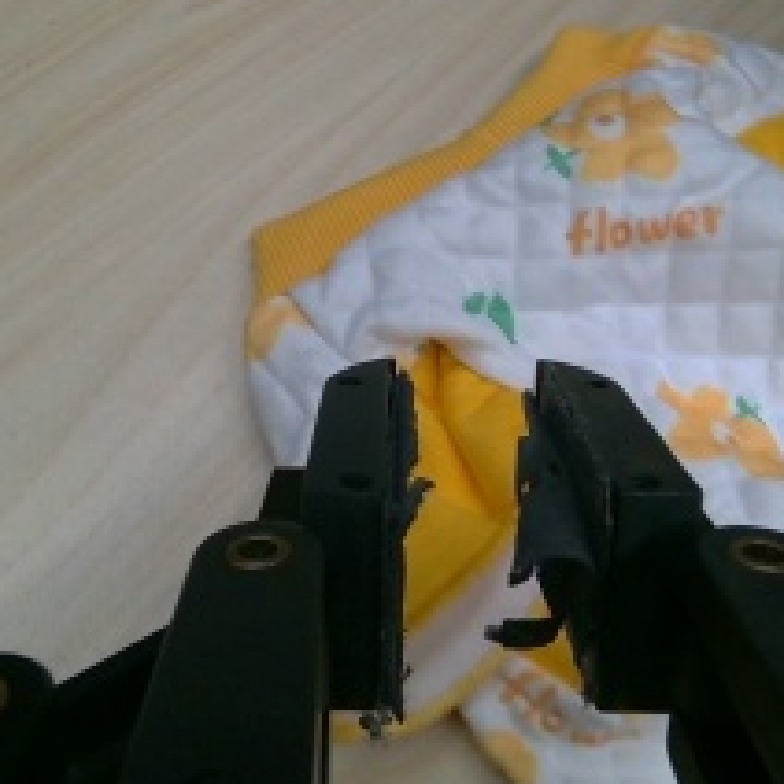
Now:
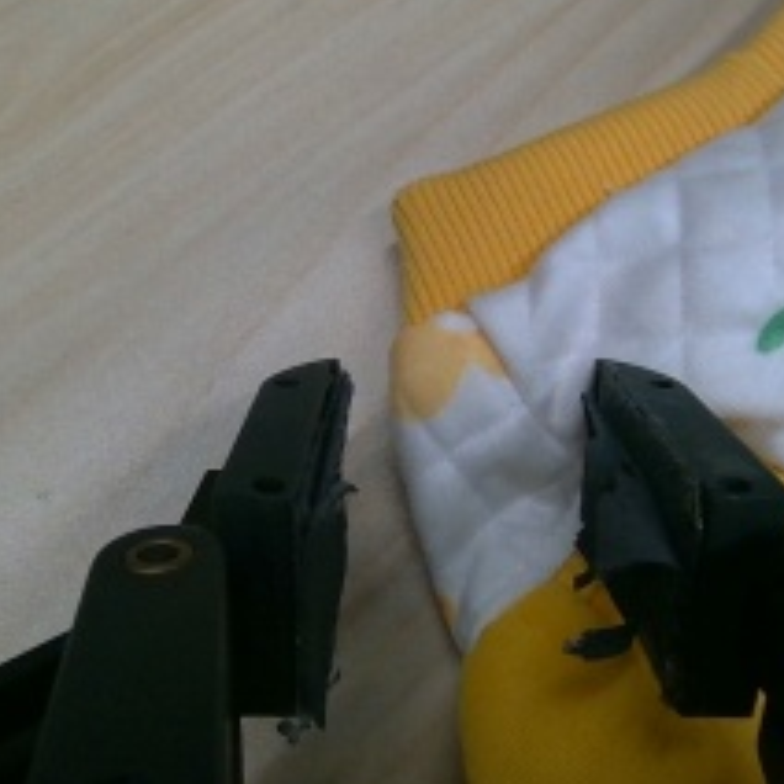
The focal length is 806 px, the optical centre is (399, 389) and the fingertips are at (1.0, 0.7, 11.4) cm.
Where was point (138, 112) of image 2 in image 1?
[71, 181]
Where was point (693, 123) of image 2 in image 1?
[433, 176]
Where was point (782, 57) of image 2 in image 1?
[502, 130]
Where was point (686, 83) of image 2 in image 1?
[446, 147]
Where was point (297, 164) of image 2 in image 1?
[183, 211]
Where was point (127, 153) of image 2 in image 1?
[64, 208]
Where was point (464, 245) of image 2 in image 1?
[289, 257]
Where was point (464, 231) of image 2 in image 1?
[289, 248]
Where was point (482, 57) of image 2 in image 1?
[309, 137]
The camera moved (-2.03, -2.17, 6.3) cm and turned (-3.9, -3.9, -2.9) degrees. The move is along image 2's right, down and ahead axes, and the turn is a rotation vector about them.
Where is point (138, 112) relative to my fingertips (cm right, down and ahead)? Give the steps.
Same point in image 1: (71, 181)
Lens distortion: small
Corrected for the turn = (71, 181) rotated by (3.9, 3.9, 2.9) degrees = (139, 112)
Shift in x = 139 - 138 = 1 px, too small to triangulate
Depth by eye ≈ 13.5 cm
Right of the camera = (x - centre x) * depth / focal length = (138 - 399) * 13.5 / 806 = -4.4 cm
Down from the camera = (y - centre y) * depth / focal length = (112 - 389) * 13.5 / 806 = -4.6 cm
From the fingertips = (right, down, depth) - fingertips = (-4.4, -4.6, 13.5) - (1.0, 0.7, 11.4) = (-5.4, -5.3, 2.1) cm
Between the fingers? no
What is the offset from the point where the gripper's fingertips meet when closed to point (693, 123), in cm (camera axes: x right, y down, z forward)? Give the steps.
Same point in image 1: (433, 176)
Lens distortion: small
Corrected for the turn = (433, 176) rotated by (3.9, 3.9, 2.9) degrees = (502, 118)
Shift in x = 502 - 693 = -191 px
Pixels from centre = 502 - 399 = 103 px
Depth = (focal length * move right - pixels from centre * move ahead) / shift = (806 * (-2.03) - 103 * 6.3) / (-191) = (-1636.18 - 648.9) / (-191) = -2285.08 / (-191) = 12.0 cm
Right of the camera = (x - centre x) * depth / focal length = (693 - 399) * 12.0 / 806 = 4.4 cm
Down from the camera = (y - centre y) * depth / focal length = (123 - 389) * 12.0 / 806 = -4.0 cm
From the fingertips = (right, down, depth) - fingertips = (4.4, -4.0, 12.0) - (1.0, 0.7, 11.4) = (3.4, -4.7, 0.6) cm
Between the fingers? no
